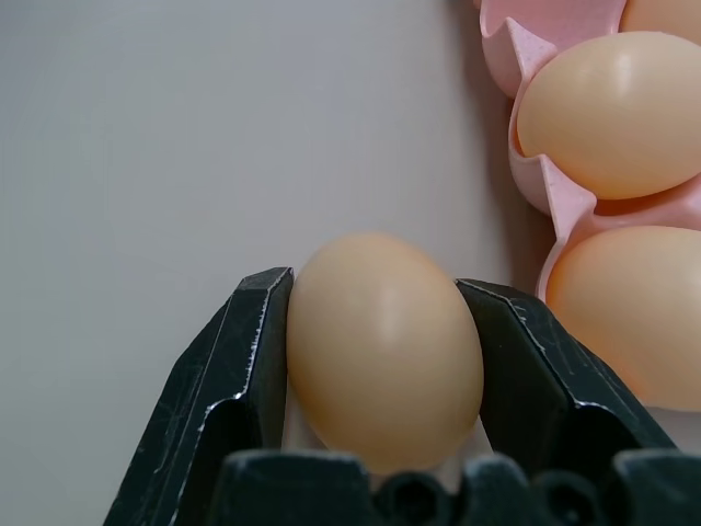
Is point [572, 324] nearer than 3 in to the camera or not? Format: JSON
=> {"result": false}
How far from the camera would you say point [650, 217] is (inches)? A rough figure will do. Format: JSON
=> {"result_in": 4}
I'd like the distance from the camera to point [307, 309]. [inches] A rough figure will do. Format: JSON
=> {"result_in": 3}
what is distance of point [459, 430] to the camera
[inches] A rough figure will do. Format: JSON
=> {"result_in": 3}
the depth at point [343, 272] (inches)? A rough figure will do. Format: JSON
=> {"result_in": 3}
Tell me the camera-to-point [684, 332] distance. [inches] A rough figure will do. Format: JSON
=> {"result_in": 3}
